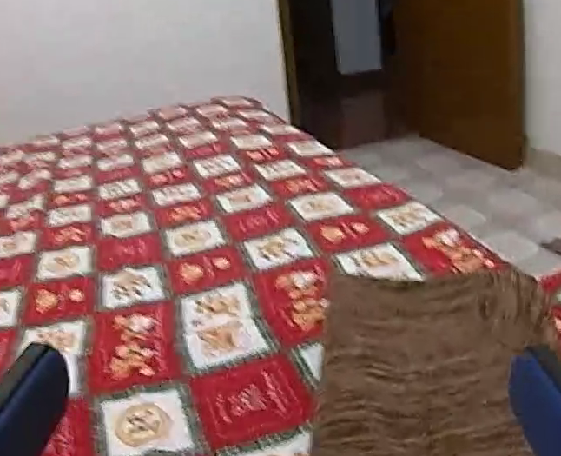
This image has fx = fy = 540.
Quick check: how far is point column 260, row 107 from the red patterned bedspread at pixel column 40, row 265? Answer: About 84.0 centimetres, straight-line.
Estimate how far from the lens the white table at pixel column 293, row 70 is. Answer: I can't spot any white table.
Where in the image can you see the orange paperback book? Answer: I can't find the orange paperback book in this picture.
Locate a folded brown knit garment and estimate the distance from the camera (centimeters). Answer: column 431, row 405, 38.4 centimetres
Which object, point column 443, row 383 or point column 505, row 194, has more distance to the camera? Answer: Point column 505, row 194 lies farther out.
